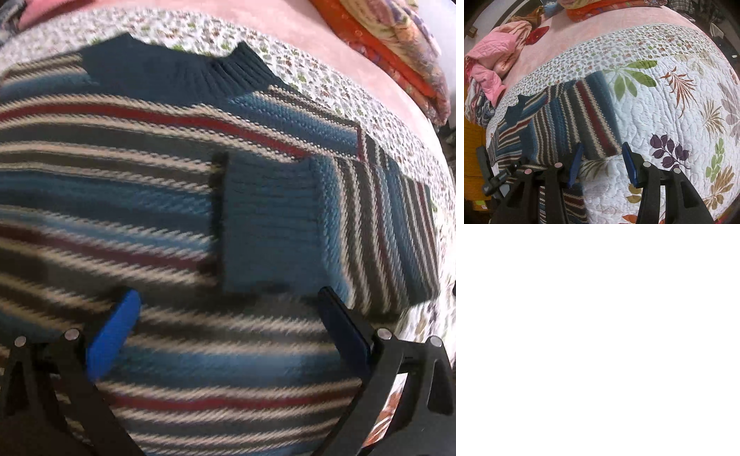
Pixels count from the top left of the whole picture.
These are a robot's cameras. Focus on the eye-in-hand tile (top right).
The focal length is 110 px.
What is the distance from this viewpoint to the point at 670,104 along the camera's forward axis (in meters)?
0.171

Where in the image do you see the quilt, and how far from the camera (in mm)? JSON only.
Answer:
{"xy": [662, 107], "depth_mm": 176}

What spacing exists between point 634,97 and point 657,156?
120 millimetres

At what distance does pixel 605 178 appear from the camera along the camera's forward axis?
0.576 feet

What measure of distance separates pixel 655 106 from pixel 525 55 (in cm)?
73.3

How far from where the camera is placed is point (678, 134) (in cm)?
15.7

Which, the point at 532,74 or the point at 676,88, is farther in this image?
the point at 532,74

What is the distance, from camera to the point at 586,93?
0.217 meters

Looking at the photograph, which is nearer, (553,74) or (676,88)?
(676,88)

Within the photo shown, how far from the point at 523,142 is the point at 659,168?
1.177 feet

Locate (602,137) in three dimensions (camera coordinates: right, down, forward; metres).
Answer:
(0.000, 0.037, 0.187)

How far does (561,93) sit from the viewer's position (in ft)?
0.771

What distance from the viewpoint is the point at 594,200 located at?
16.8cm

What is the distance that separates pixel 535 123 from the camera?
0.797 ft

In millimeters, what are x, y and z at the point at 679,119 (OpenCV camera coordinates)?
(144, 4, 161)

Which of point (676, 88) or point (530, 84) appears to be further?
point (530, 84)

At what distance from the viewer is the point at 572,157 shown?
90 mm

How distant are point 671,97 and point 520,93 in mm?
499
